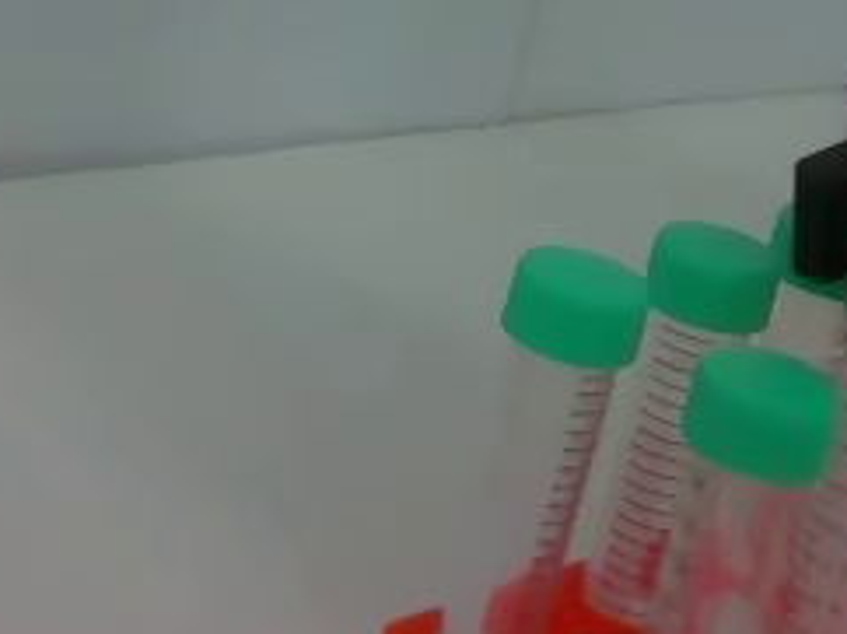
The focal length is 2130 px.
Prompt: To grasp the green cap located at column 575, row 309, what opening width is needed? Answer in a sentence.
Response: The estimated width of the green cap located at column 575, row 309 is 1.9 centimetres.

Prompt: Say the depth of the green cap located at column 575, row 309. Answer in a sentence.
Response: The camera is separated from the green cap located at column 575, row 309 by 31.4 centimetres.

